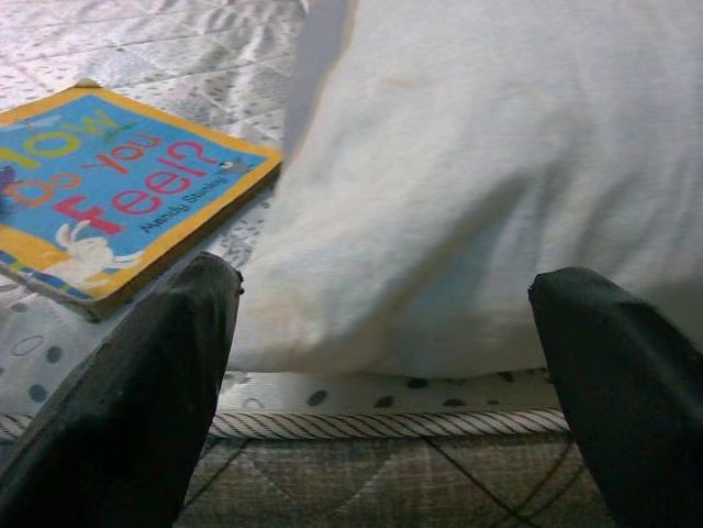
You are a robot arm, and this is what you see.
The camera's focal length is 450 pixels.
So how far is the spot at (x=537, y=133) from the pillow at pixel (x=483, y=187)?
0.022 m
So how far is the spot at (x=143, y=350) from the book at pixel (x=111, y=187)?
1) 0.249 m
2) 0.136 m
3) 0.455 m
1
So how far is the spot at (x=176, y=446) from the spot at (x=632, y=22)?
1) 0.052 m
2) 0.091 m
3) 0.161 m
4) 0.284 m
3
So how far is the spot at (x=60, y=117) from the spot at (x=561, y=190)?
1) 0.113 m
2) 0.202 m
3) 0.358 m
3
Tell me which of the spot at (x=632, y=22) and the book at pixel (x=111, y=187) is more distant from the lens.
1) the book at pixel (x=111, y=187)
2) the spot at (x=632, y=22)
1
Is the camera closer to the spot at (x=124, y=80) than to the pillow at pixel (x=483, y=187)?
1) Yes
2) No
2
